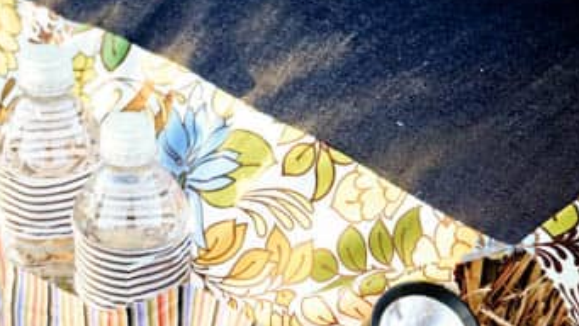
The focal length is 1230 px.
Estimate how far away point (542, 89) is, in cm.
63.8
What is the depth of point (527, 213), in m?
0.613
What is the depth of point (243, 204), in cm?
68.5
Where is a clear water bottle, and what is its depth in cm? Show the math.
Location: (43, 165)
Edges: (38, 274), (48, 44)
Size in the image = sqrt((48 - 38)^2 + (274 - 44)^2) = 230 px
Real size: about 13.4 cm
Distance from the camera = focal length * real size / size in the image = 1230 * 13.4 / 230 = 71.7 cm
